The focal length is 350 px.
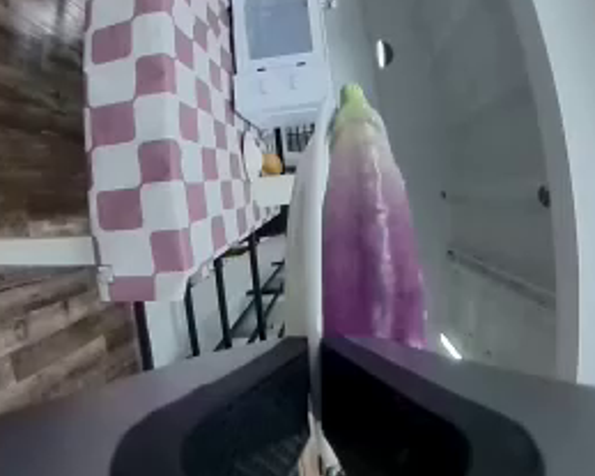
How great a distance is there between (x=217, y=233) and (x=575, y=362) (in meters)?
1.959

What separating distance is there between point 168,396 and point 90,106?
21.93 inches

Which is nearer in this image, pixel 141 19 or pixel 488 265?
pixel 141 19

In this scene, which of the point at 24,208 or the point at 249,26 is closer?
the point at 249,26

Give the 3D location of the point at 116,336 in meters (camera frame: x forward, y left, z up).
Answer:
(1.428, 0.775, -0.450)

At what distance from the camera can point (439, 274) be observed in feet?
17.771

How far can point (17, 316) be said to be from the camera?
91.3 cm

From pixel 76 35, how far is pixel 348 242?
1.576 m

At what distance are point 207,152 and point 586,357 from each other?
2.060 m

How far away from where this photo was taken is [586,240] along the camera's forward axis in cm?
143.6

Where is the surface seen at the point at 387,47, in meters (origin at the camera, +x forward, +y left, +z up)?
(4.835, -1.450, 2.991)

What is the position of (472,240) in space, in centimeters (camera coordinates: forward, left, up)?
(458.6, -242.4, -9.8)

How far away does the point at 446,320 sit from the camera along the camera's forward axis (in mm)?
5432

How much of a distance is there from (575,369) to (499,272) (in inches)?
104.33

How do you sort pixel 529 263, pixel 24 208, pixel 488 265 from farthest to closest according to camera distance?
pixel 488 265 > pixel 529 263 > pixel 24 208

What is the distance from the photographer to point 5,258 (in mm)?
580

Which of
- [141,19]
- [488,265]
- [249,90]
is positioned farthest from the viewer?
[488,265]

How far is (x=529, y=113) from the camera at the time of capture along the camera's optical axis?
9.300 feet

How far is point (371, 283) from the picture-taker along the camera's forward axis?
0.126m

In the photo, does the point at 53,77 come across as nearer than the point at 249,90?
No

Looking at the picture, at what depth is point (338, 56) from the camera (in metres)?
5.059

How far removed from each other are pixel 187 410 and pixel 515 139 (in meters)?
3.979

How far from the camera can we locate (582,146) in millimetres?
1379
